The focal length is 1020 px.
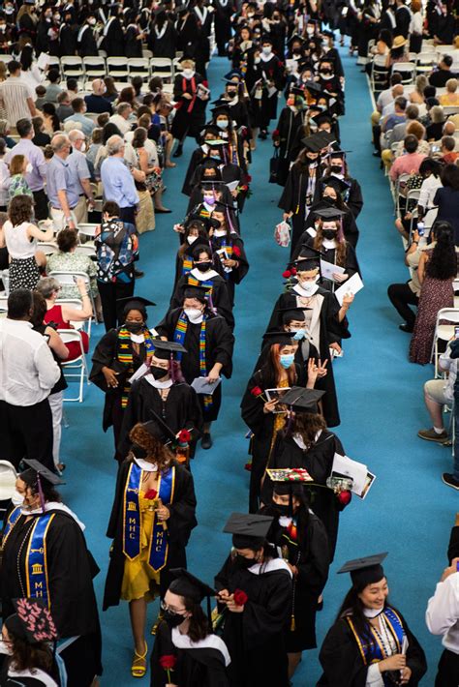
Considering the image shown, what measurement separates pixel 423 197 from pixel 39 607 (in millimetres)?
7384

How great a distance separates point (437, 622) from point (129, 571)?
1.79 meters

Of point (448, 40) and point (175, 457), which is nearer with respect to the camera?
point (175, 457)

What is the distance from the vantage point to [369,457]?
8.16m

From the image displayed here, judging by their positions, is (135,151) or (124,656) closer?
(124,656)

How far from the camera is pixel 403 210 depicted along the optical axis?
44.0 ft

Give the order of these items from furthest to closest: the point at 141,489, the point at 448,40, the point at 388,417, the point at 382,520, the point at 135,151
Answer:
the point at 448,40 → the point at 135,151 → the point at 388,417 → the point at 382,520 → the point at 141,489

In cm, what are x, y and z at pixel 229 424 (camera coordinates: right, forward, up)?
(0, 873, -69)

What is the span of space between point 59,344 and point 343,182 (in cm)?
412

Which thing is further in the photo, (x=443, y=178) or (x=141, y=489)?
(x=443, y=178)

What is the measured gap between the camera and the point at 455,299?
956 cm

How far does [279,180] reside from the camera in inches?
556

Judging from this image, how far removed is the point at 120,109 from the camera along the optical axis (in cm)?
1310

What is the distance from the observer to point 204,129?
1201cm

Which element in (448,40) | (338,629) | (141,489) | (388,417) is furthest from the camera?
(448,40)

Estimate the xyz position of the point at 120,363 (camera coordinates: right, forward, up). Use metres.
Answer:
(-0.78, 7.34, -0.14)

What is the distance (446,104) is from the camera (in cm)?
1452

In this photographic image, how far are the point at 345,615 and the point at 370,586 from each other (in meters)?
0.19

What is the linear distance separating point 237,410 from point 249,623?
4067mm

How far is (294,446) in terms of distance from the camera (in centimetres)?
593

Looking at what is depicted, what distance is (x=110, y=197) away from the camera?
10.9 meters

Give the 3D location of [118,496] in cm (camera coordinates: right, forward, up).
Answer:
(-61, 566, -85)

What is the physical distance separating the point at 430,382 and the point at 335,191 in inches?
99.4
